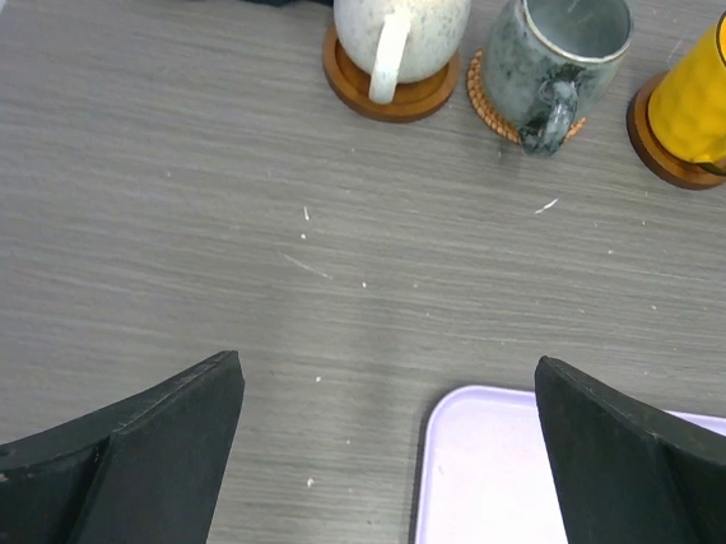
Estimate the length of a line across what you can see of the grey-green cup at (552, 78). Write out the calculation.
True span ≈ 8.9 cm
Edge pixels: (482, 78), (612, 78)
Apparent span = 612 - 482 = 130 px
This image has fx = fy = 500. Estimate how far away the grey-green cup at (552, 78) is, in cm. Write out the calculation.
Distance from the camera = focal length · true span / apparent span = 500 · 8.9 / 130 = 34.2 cm
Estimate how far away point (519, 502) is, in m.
0.329
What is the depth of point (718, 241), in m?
0.409
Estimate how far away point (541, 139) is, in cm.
32.8
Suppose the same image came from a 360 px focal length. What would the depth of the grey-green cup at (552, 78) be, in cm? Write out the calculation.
Distance from the camera = focal length · true span / apparent span = 360 · 8.9 / 130 = 24.6 cm
